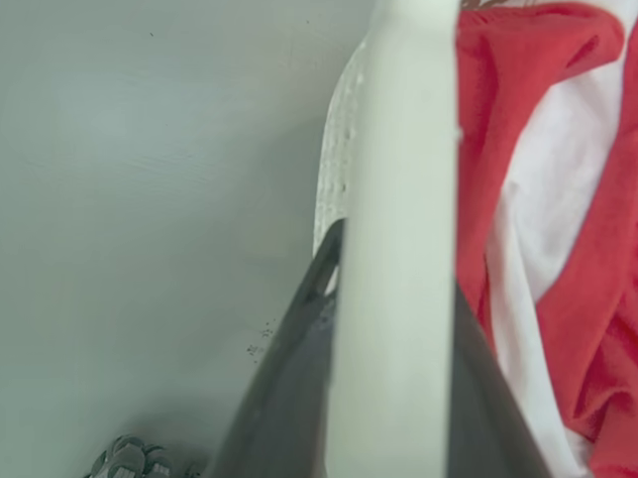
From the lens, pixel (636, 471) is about 4.8 in away.
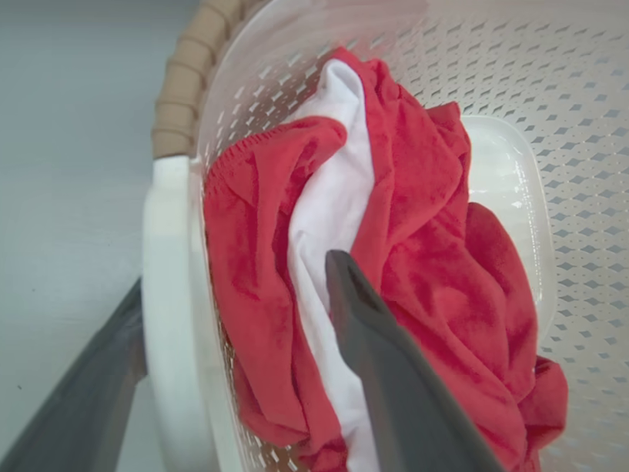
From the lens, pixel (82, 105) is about 8.1 in away.
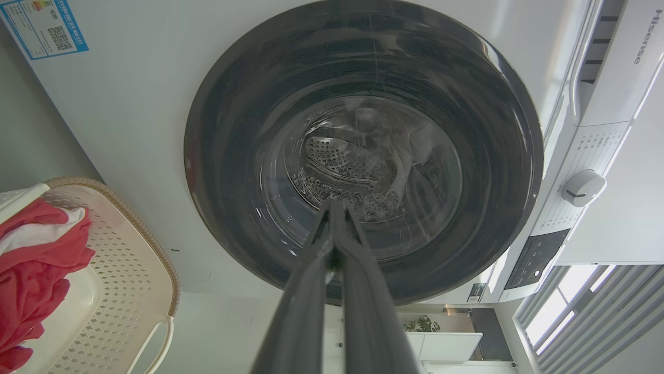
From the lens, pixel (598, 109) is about 11.4 in away.
